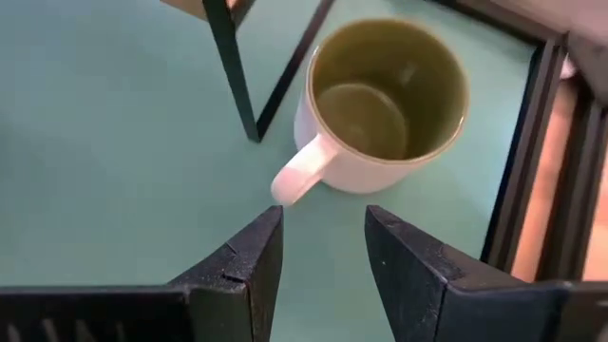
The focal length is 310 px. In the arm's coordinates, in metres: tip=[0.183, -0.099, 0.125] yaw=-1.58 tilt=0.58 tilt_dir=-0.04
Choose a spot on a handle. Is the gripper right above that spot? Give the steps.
Handle: at (300, 174)
Spot straight below the gripper: (313, 234)
Error right in the image ≈ -0.011 m
Error up in the image ≈ 0.031 m
Image right, in the arm's axes = (cos(yaw), sin(yaw)) = (cos(-1.58), sin(-1.58)) = (-0.009, -1.000)
Image up, in the arm's axes = (-sin(yaw), cos(yaw)) = (1.000, -0.009)
Move = error right * image right + error up * image up = -0.011 * (-0.009, -1.000) + 0.031 * (1.000, -0.009) = (0.031, 0.011) m
Target = tip + move = (0.183, -0.099) + (0.031, 0.011) = (0.214, -0.088) m
Length of the move = sqrt(0.031^2 + 0.011^2) = 0.033 m
Lined up (within 0.02 m)? 0.033 >= 0.02, so no
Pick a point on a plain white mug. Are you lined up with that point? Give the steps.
Plain white mug: at (330, 161)
Spot straight below the gripper: (313, 234)
Error right in the image ≈ 0.006 m
Error up in the image ≈ 0.041 m
Image right, in the arm's axes = (cos(yaw), sin(yaw)) = (cos(-1.58), sin(-1.58)) = (-0.009, -1.000)
Image up, in the arm's axes = (-sin(yaw), cos(yaw)) = (1.000, -0.009)
Move = error right * image right + error up * image up = 0.006 * (-0.009, -1.000) + 0.041 * (1.000, -0.009) = (0.041, -0.006) m
Target = tip + move = (0.183, -0.099) + (0.041, -0.006) = (0.224, -0.105) m
Length of the move = sqrt(0.041^2 + (-0.006)^2) = 0.041 m
Lined up (within 0.02 m)? 0.041 >= 0.02, so no
